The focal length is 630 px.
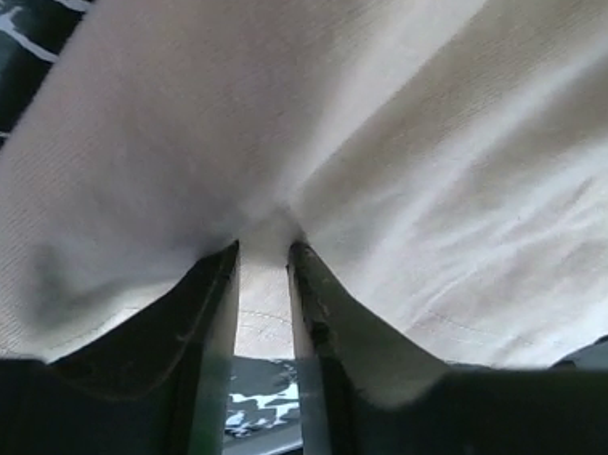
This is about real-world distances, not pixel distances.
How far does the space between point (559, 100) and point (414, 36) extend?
0.039m

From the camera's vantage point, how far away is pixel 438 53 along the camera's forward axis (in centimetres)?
10.6

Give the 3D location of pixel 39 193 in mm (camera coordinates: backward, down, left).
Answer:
(-111, -6, 48)

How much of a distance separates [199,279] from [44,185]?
3.3cm

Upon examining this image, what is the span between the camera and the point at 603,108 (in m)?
0.125

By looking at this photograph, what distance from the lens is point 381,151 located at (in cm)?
12.1

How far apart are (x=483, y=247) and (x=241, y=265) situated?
0.062 m

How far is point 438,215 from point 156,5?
0.268ft

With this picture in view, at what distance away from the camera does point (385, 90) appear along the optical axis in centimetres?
10.9

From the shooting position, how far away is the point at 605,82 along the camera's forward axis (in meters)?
0.121

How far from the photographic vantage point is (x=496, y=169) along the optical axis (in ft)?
0.437

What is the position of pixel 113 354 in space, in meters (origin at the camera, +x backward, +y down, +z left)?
(-0.079, 0.016, 0.024)

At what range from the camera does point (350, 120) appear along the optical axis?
11.1 cm

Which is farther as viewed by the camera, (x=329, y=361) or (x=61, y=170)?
(x=61, y=170)

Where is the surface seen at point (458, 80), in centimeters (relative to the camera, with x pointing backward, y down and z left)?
(-11.0, -2.6, -2.7)

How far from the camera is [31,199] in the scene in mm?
112

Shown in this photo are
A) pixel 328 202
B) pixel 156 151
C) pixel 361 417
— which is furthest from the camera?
pixel 328 202

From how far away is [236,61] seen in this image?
0.095 metres

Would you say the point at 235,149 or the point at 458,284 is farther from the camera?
the point at 458,284

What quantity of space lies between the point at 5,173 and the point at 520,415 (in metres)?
0.098

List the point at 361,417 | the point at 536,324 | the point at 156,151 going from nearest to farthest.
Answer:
the point at 361,417
the point at 156,151
the point at 536,324

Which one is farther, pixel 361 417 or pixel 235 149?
pixel 235 149

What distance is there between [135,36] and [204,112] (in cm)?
1.8
